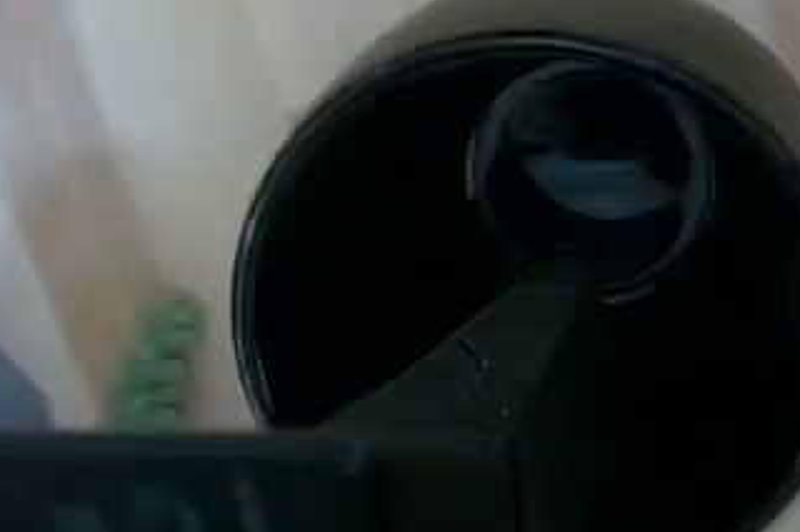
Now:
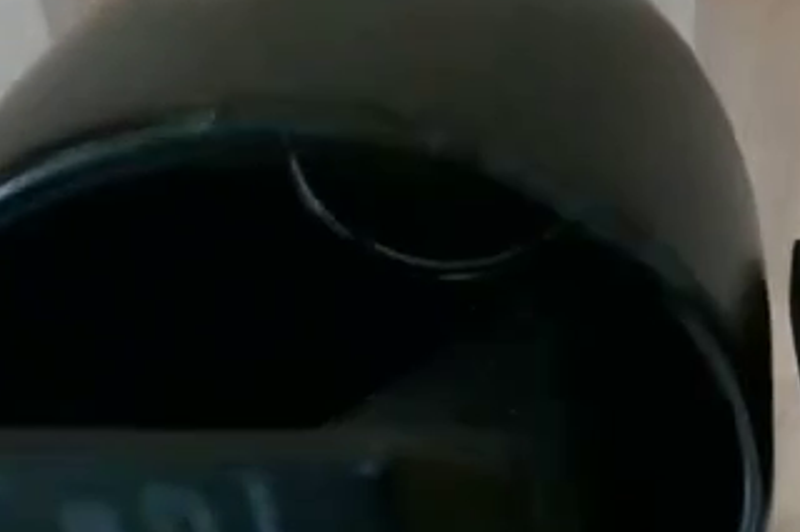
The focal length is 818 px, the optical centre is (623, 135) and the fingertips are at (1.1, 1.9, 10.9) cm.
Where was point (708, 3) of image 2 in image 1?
[777, 16]
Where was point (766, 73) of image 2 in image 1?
out of view
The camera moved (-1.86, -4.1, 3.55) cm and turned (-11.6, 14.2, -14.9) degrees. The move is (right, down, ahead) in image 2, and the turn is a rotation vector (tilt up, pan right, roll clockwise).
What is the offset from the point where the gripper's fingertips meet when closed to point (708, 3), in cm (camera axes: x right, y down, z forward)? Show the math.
Same point in image 1: (777, 16)
Lens distortion: small
Without the rotation = (777, 16) rotated by (11.6, -14.2, 14.9) degrees = (624, -136)
Shift in y = -136 − 3 = -139 px
Pixels from centre = -136 − 135 = -271 px
Depth = (focal length × move down − pixels from centre × move ahead) / shift = (818 × (-4.1) − (-271) × 3.55) / (-139) = (-3353.8 − (-962.05)) / (-139) = -2391.75 / (-139) = 17.2 cm
Right of the camera = (x − centre x) × depth / focal length = (708 − 623) × 17.2 / 818 = 1.8 cm
Down from the camera = (y − centre y) × depth / focal length = (3 − 135) × 17.2 / 818 = -2.8 cm
From the fingertips = (right, down, depth) − fingertips = (1.8, -2.8, 17.2) − (1.1, 1.9, 10.9) = (0.7, -4.7, 6.3) cm
If I closed now, would that point be between the fingertips? no
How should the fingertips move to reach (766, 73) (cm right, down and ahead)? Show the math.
Same point in image 1: out of view, so can't triangulate
Estimated depth ≈ 18.9 cm
Right of the camera = (x − centre x) × depth / focal length = (766 − 623) × 18.9 / 818 = 3.3 cm
Down from the camera = (y − centre y) × depth / focal length = (73 − 135) × 18.9 / 818 = -1.4 cm
From the fingertips = (right, down, depth) − fingertips = (3.3, -1.4, 18.9) − (1.1, 1.9, 10.9) = (2.2, -3.3, 8.0) cm
If I closed now, would that point be between the fingertips? no
